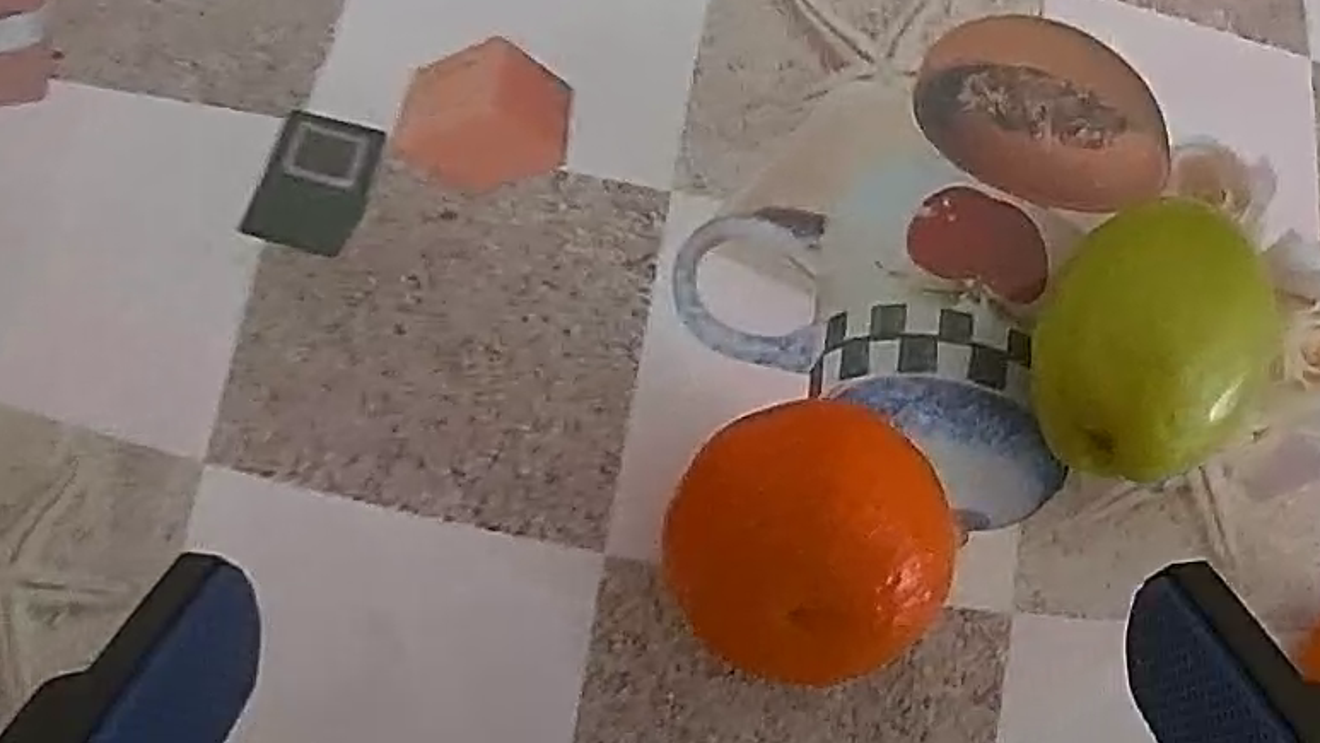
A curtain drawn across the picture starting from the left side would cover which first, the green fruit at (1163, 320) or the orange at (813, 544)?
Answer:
the orange
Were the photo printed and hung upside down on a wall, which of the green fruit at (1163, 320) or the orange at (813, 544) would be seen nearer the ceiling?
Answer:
the orange
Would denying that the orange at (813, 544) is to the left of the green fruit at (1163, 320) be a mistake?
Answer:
yes
